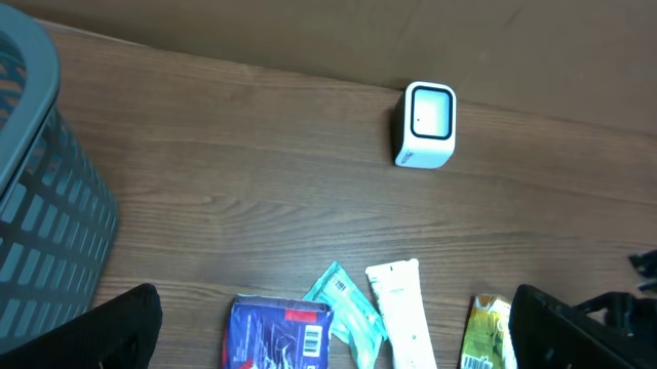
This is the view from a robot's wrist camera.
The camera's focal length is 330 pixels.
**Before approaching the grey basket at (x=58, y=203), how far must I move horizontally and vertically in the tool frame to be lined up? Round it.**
left 23 cm, then down 6 cm

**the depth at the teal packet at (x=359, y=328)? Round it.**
roughly 43 cm

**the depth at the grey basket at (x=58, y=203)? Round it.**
roughly 28 cm

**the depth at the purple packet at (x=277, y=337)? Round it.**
roughly 38 cm

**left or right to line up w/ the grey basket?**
left

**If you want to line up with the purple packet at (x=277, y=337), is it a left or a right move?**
left

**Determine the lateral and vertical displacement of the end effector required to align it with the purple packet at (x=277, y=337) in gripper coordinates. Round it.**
left 6 cm, then down 25 cm

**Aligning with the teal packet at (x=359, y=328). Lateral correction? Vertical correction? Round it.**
right 4 cm, then down 29 cm

